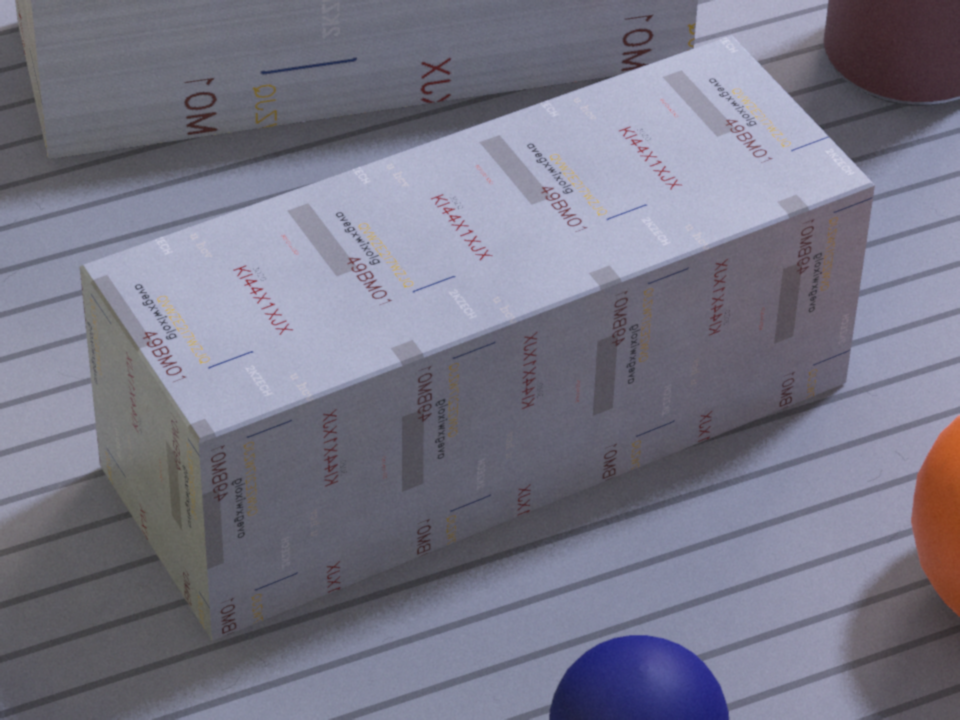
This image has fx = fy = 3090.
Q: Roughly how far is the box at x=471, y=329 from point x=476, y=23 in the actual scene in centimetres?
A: 17.8 cm
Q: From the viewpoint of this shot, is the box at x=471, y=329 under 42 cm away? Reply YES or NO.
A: NO
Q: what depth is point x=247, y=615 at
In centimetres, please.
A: 77.2 cm
